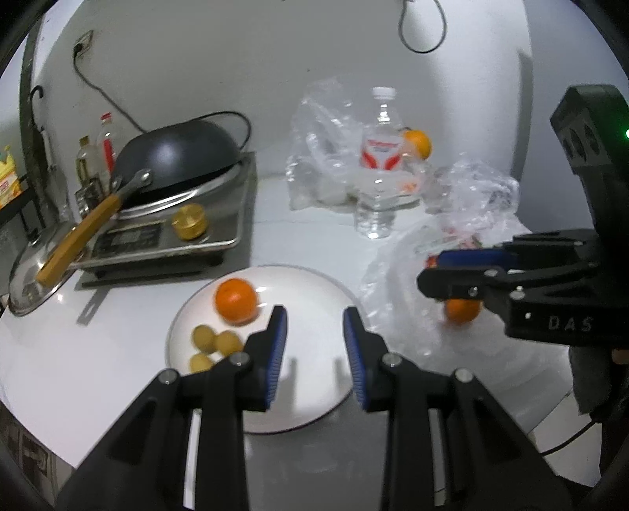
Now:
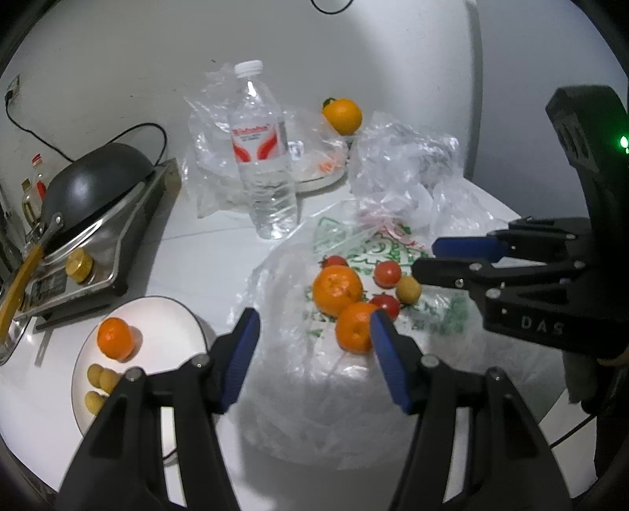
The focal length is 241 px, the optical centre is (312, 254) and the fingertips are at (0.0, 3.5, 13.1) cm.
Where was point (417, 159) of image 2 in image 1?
[489, 192]
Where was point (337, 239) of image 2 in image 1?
[432, 244]
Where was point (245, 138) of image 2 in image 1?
[377, 149]
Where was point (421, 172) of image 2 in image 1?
[489, 202]
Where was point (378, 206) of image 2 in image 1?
[465, 223]
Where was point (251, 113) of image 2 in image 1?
[383, 130]
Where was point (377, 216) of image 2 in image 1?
[464, 230]
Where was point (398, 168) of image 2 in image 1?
[477, 197]
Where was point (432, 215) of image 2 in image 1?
[497, 236]
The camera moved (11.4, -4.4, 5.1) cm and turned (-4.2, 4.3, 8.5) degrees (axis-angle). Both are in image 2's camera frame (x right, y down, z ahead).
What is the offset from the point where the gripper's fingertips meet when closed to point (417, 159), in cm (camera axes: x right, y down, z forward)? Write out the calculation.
In image 1: (489, 192)
Lens distortion: too large to triangulate
Depth ≈ 25.5 cm
Right of the camera ≈ 12.7 cm
Down from the camera ≈ -11.4 cm
Offset = (right, down, depth) − fingertips = (12.7, -11.4, 25.5) − (0.0, 3.5, 13.1) = (12.7, -14.9, 12.4) cm
Is that point where the fingertips would close? no
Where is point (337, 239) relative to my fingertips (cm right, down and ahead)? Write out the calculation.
In image 1: (432, 244)
Lens distortion: too large to triangulate
Depth ≈ 26.8 cm
Right of the camera = (x − centre x) × depth / focal length = (337 − 312) × 26.8 / 241 = 2.8 cm
Down from the camera = (y − centre y) × depth / focal length = (239 − 254) × 26.8 / 241 = -1.7 cm
Offset = (right, down, depth) − fingertips = (2.8, -1.7, 26.8) − (0.0, 3.5, 13.1) = (2.8, -5.2, 13.7) cm
Is that point where the fingertips would close? no
